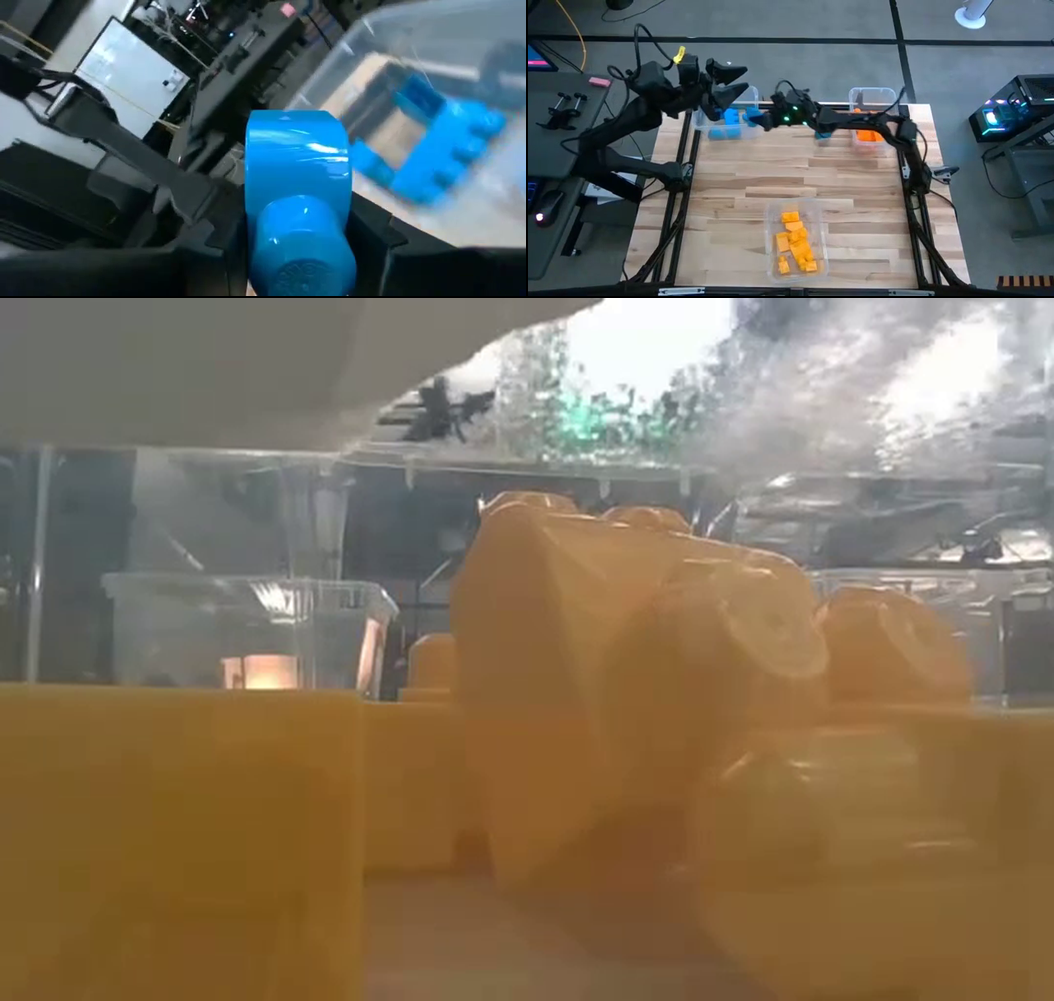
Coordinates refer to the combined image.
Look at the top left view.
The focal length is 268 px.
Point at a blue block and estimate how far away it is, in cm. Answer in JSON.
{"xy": [300, 193], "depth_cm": 7.9}
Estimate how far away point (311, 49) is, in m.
3.032
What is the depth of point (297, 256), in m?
0.064
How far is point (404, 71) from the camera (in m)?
0.399
